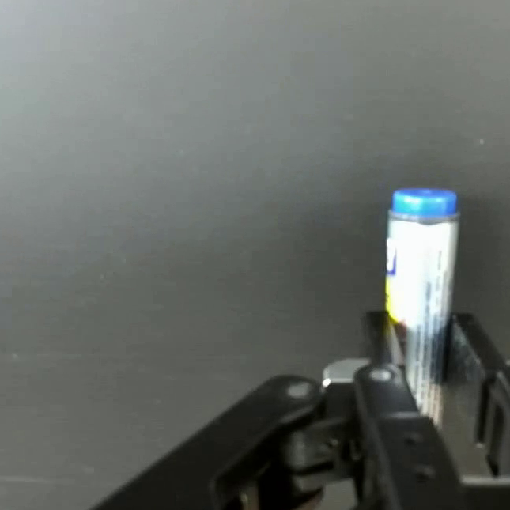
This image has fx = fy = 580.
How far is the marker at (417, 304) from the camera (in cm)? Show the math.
Physical span ≈ 1.8 cm
Edge pixels: (387, 302), (450, 307)
Apparent span = √((450 − 387)² + (307 − 302)²) = 63 px
Depth = focal length × physical span / apparent span = 580 × 1.8 / 63 = 16.6 cm
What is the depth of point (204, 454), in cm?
10.0
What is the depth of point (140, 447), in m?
0.228
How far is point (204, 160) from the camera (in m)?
0.183
